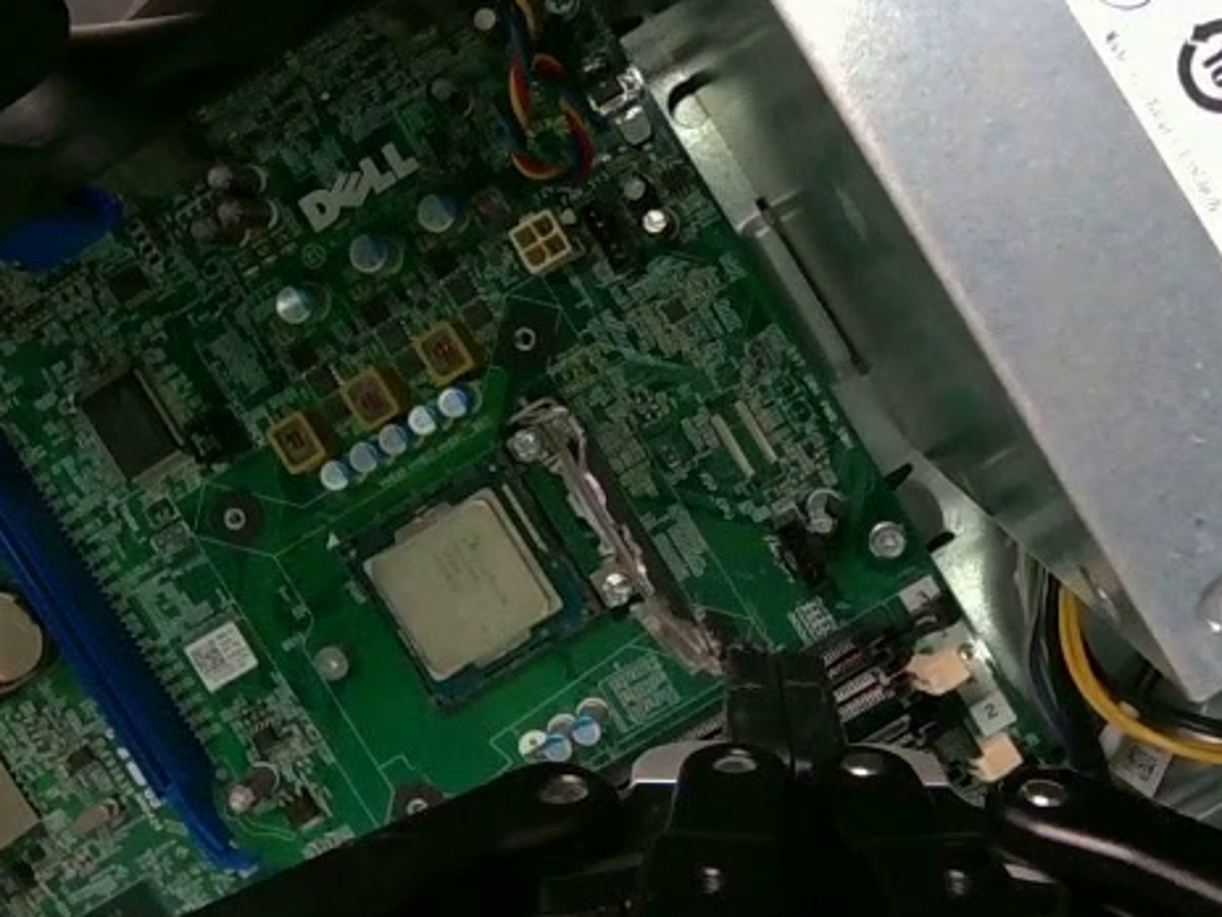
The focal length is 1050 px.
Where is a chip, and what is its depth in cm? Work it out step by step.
Pixel: (127, 420)
Opposite edges: (105, 383), (157, 466)
Apparent size = √((157 - 105)² + (466 - 383)²) = 98 px
True size ≈ 2.1 cm
Depth = focal length × true size / apparent size = 1050 × 2.1 / 98 = 22.5 cm
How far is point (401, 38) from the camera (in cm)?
21.9
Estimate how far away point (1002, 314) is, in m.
0.078
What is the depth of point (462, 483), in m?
0.222
